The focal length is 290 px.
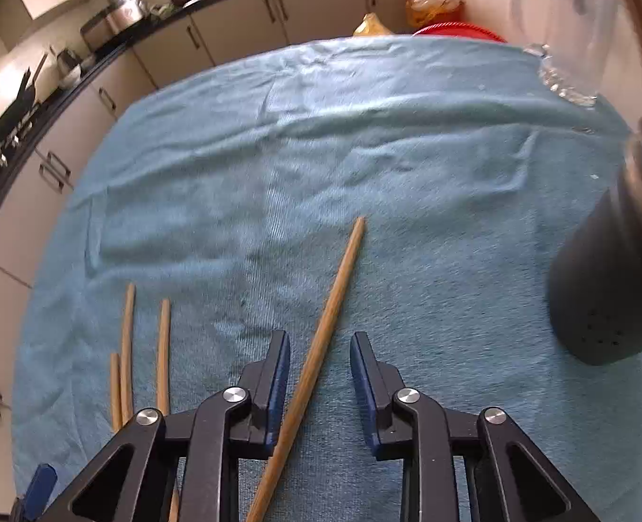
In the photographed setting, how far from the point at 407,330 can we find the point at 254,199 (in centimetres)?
12.5

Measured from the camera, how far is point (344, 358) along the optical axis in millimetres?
129

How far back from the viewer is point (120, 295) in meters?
0.17

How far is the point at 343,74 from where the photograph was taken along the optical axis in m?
0.25

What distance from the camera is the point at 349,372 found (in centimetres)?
12.5

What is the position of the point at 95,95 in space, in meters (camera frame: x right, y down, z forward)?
(-0.910, -0.676, 0.764)

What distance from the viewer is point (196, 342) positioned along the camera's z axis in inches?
5.76

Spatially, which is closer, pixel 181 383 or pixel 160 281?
pixel 181 383

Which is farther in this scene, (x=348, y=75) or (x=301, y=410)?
(x=348, y=75)

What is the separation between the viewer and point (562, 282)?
104 mm

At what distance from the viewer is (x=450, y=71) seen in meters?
0.22

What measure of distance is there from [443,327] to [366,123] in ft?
0.51

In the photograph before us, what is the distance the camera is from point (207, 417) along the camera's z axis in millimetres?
66

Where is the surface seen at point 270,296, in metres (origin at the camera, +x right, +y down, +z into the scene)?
(-0.027, 0.018, 0.150)

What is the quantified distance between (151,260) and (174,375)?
0.282ft

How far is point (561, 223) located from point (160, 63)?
1587 mm

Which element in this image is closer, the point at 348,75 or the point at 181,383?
the point at 181,383

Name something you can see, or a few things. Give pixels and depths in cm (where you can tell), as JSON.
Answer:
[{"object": "clear glass mug", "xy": [559, 27]}, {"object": "dark perforated utensil holder", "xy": [626, 268]}, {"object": "single chopstick", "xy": [323, 330], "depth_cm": 13.2}]
